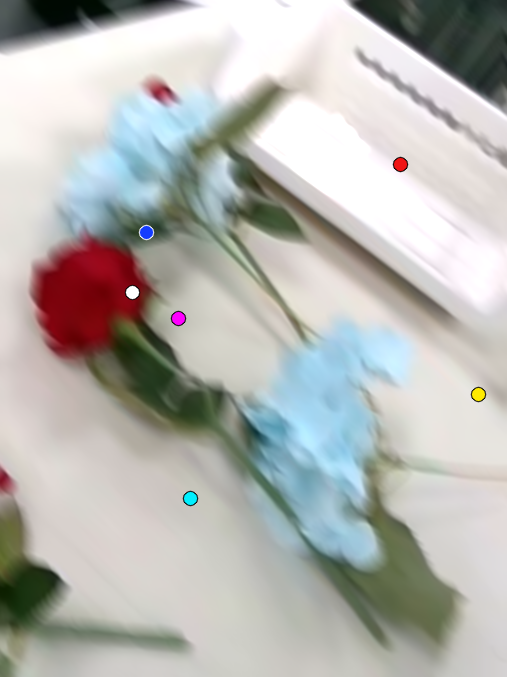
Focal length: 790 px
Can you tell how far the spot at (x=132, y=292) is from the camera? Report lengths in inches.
19.2
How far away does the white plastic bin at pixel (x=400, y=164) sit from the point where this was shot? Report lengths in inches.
37.0
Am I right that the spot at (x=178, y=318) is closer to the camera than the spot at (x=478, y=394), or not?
yes
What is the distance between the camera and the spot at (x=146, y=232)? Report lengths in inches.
23.6
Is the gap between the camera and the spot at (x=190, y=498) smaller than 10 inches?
no
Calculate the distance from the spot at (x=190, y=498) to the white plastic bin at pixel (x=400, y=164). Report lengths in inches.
22.9
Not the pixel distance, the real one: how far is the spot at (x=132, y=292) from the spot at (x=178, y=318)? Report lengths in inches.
4.2
